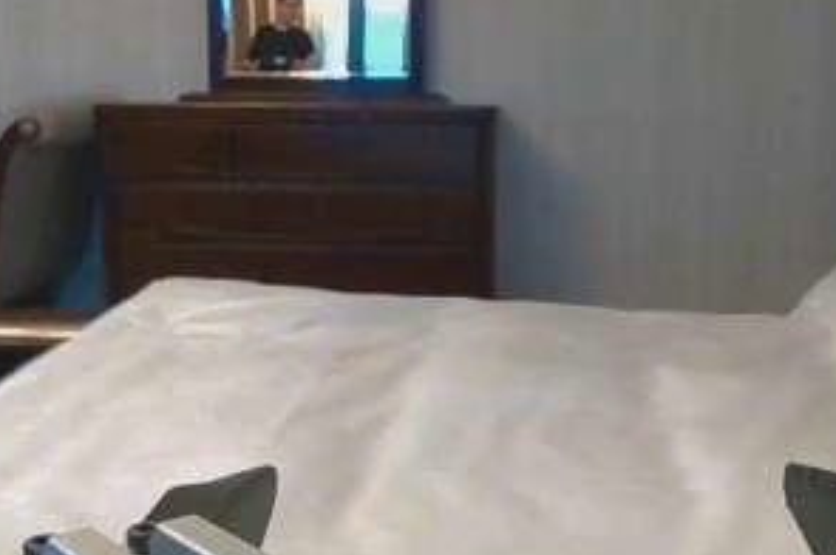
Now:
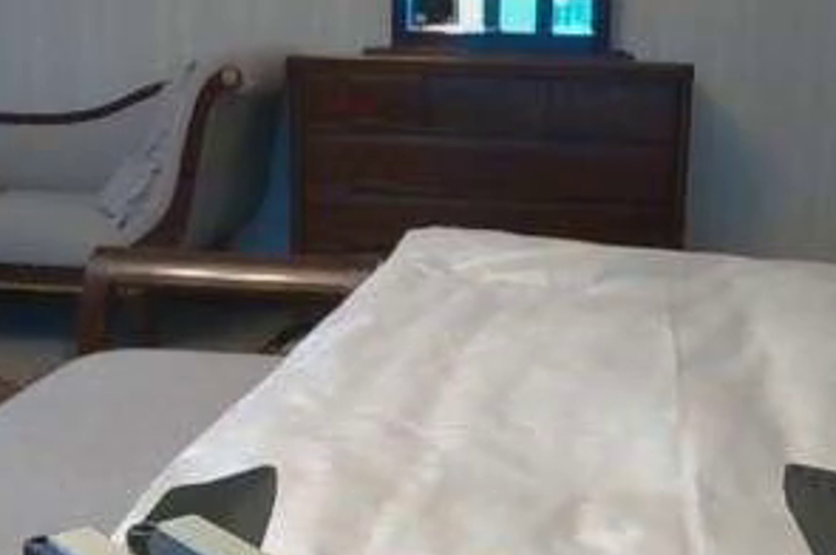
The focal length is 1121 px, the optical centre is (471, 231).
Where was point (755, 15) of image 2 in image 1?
[566, 57]
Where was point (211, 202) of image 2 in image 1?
[17, 254]
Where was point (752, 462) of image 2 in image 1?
[301, 512]
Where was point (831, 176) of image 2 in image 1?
[646, 212]
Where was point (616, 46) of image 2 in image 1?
[431, 89]
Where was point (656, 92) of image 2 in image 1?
[462, 134]
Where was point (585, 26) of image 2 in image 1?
[399, 70]
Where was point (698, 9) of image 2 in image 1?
[511, 52]
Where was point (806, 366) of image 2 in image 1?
[431, 411]
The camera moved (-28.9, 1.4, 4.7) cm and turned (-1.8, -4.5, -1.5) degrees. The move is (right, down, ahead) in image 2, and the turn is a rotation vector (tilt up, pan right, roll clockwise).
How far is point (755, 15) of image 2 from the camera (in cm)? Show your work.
In image 1: (566, 57)
Lens distortion: small
Without the rotation = (566, 57) rotated by (1.8, 4.5, 1.5) degrees = (661, 23)
Shift in x = 661 - 755 = -94 px
Pixels from centre = 661 - 471 = 190 px
Depth = (focal length · move right - pixels from centre · move ahead) / shift = (1121 · (-28.9) - 190 · 4.7) / (-94) = (-32396.9 - 893) / (-94) = -33289.9 / (-94) = 354.1 cm
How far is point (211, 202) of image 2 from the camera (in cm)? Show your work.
In image 1: (17, 254)
Lens distortion: small
Without the rotation = (17, 254) rotated by (1.8, 4.5, 1.5) degrees = (117, 208)
Shift in x = 117 - 211 = -94 px
Pixels from centre = 117 - 471 = -354 px
Depth = (focal length · move right - pixels from centre · move ahead) / shift = (1121 · (-28.9) - (-354) · 4.7) / (-94) = (-32396.9 - (-1663.8)) / (-94) = -30733.1 / (-94) = 326.9 cm
